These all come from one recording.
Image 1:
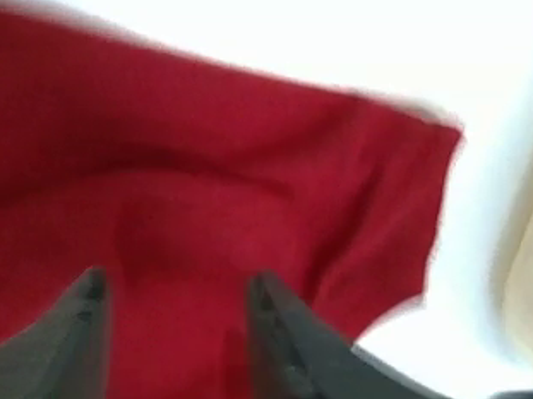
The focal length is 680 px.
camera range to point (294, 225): 24 centimetres
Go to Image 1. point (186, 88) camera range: 21 centimetres
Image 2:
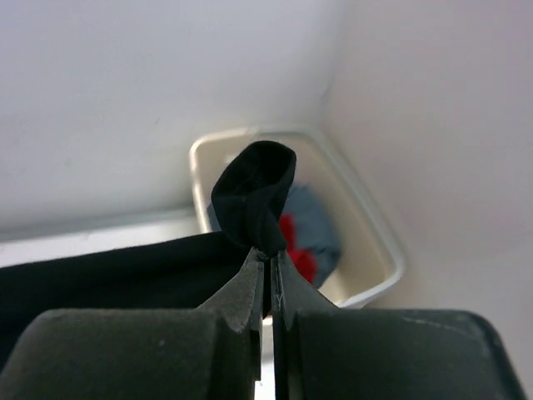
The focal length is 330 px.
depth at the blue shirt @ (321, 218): 64 centimetres
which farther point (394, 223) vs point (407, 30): Point (394, 223)
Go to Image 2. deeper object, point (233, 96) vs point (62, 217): Point (62, 217)
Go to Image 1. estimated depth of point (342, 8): 22 centimetres
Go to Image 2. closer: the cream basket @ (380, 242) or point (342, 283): The cream basket @ (380, 242)
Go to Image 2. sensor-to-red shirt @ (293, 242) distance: 61 centimetres
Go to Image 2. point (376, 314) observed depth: 4 centimetres
